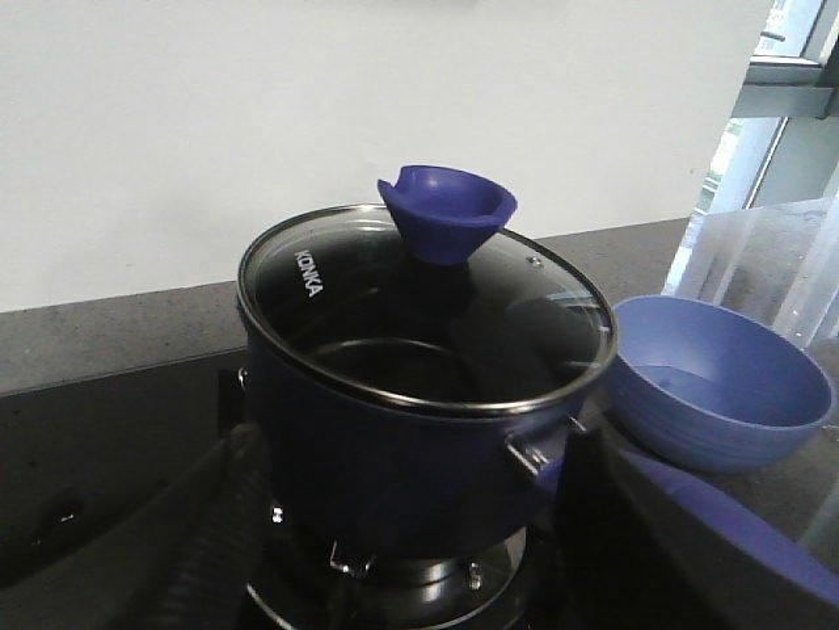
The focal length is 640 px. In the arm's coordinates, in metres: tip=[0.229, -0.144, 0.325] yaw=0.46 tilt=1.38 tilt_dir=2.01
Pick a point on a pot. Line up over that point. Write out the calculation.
Pot: at (393, 445)
Where the gripper would land: below the image
Offset right in the image ≈ 0.004 m
Offset up in the image ≈ 0.085 m
Image right, in the arm's axes = (cos(yaw), sin(yaw)) = (cos(0.46), sin(0.46)) = (0.896, 0.444)
Image up, in the arm's axes = (-sin(yaw), cos(yaw)) = (-0.444, 0.896)
Move = offset right × image right + offset up × image up = 0.004 × (0.896, 0.444) + 0.085 × (-0.444, 0.896) = (-0.034, 0.078) m
Goal = tip + move = (0.229, -0.144) + (-0.034, 0.078) = (0.195, -0.066) m
Length of the move = √((-0.034)² + 0.078²) = 0.085 m
Already lined up (within 0.02 m)? 0.085 ≥ 0.02, so no
